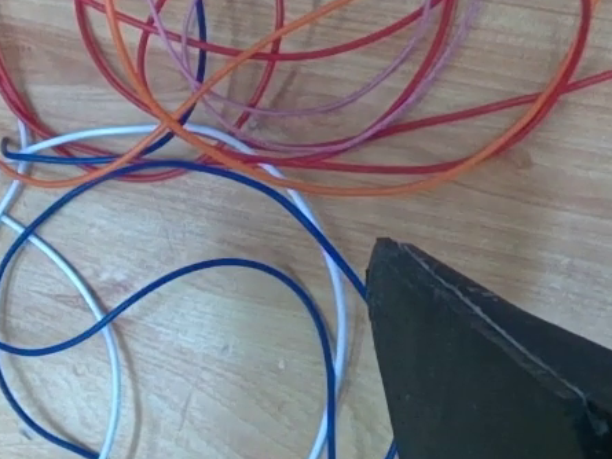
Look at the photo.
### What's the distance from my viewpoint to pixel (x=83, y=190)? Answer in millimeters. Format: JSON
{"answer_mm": 239}

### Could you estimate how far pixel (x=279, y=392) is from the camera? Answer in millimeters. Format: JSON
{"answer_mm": 232}

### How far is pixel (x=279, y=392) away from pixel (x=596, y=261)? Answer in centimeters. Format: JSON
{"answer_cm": 8.1}

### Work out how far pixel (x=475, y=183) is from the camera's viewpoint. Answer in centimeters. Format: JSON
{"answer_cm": 22.5}

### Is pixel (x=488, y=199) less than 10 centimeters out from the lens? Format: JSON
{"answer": false}

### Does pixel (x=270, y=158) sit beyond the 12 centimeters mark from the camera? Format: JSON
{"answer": true}

